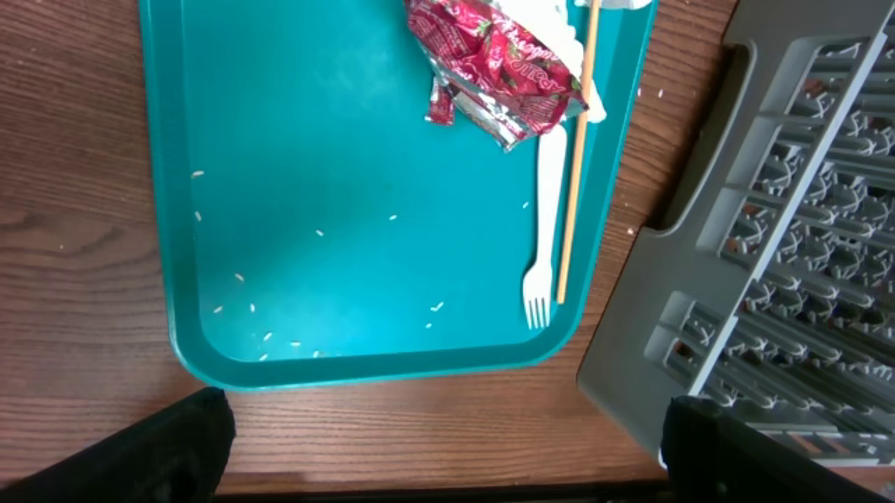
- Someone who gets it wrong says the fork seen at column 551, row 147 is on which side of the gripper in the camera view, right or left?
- Left.
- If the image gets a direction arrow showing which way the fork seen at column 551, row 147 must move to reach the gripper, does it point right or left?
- Left.
